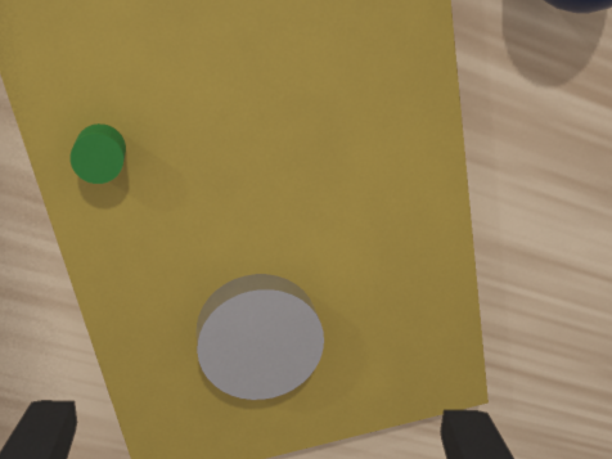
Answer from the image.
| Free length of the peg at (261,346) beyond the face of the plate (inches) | 0.4 |
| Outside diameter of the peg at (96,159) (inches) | 0.5 |
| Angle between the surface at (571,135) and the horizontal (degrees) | 0 |
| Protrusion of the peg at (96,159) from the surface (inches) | 0.4 |
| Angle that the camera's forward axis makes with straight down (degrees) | 26 |
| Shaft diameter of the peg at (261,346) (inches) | 1.5 |
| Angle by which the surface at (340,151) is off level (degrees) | 0 |
